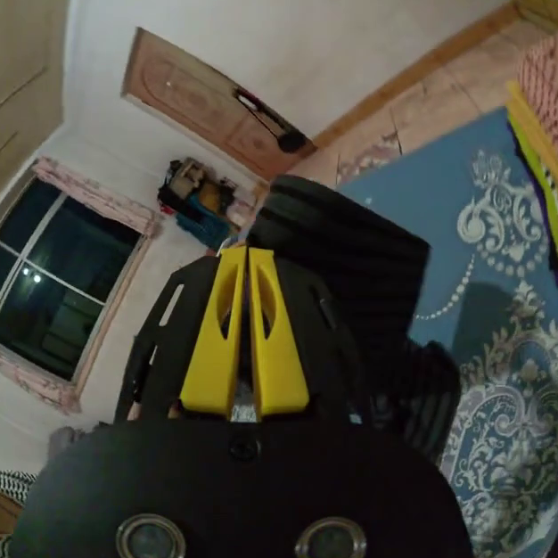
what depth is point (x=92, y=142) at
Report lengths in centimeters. Depth: 294.1 cm.
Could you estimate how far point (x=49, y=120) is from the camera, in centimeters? That's 225.8 cm.
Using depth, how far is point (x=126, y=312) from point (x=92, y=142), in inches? Just about 112.9 in.
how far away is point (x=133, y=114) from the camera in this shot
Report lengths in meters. Roughly 2.538 m from the viewpoint.
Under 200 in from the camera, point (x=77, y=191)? Yes
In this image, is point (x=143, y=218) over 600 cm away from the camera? No
